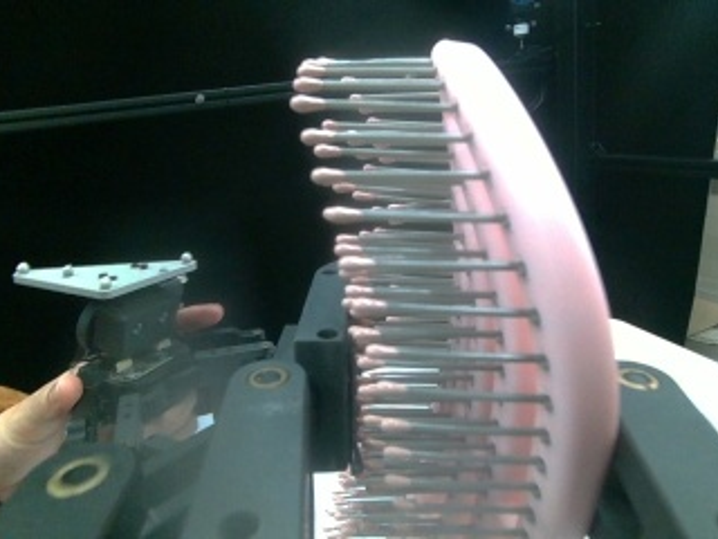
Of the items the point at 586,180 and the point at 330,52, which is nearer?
the point at 330,52

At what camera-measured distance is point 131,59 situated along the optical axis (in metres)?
1.083

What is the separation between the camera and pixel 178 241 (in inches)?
47.48

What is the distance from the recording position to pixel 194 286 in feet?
4.097

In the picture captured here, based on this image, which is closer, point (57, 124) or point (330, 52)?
point (57, 124)

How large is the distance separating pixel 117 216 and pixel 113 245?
0.070 m

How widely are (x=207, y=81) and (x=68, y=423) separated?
40.74 inches

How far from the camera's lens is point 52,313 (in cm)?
114.7

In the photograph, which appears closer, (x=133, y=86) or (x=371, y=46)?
(x=133, y=86)

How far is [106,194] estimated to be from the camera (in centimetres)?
112.5

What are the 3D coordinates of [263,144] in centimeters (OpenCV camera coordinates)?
(-23.4, -30.9, 121.8)

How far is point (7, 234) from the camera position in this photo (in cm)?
107.8

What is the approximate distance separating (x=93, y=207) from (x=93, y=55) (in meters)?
0.327

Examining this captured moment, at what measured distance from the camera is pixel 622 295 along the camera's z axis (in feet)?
4.509

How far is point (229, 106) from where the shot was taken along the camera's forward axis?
1.167m

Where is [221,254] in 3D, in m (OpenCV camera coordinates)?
(-0.348, -0.037, 1.251)

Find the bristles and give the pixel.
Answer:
[409,337]

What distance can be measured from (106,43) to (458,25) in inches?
34.61
